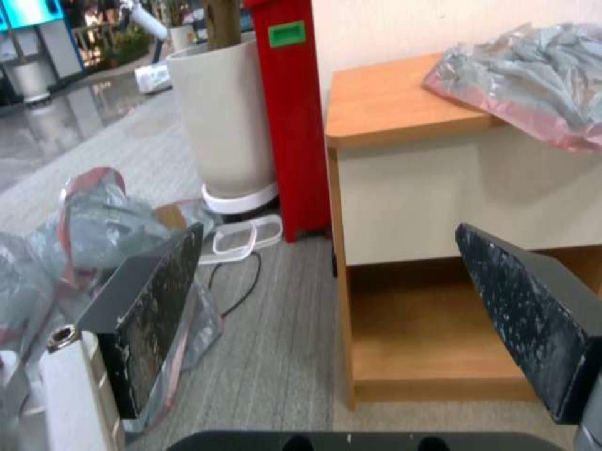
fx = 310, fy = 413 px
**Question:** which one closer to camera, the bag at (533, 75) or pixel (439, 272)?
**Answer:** the bag at (533, 75)

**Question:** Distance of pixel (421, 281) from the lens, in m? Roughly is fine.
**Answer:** 0.73 m

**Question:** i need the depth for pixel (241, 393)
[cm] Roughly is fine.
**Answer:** 68 cm

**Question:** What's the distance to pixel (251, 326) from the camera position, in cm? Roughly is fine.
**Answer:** 82 cm

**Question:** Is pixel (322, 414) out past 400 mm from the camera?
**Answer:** yes

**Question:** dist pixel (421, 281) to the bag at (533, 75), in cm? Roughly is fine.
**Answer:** 45 cm

